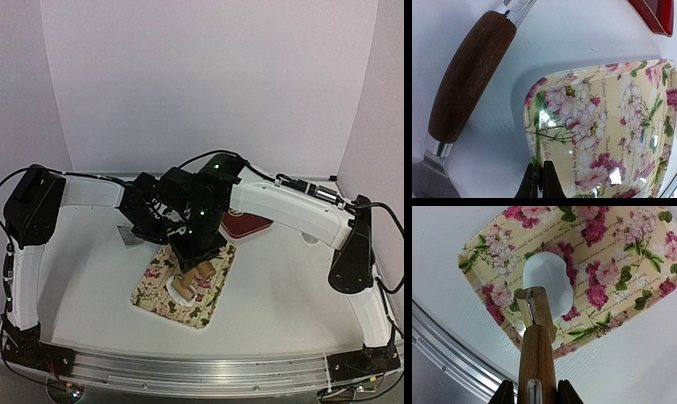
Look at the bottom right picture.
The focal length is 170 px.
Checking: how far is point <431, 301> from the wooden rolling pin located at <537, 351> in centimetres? 25.1cm.
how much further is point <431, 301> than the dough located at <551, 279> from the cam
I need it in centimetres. 5.3cm.
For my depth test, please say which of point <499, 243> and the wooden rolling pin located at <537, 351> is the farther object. Point <499, 243>.
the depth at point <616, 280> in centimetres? 20.7cm.
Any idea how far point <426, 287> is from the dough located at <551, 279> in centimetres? 22.6cm.
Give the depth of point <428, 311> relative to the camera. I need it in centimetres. 26.1cm.
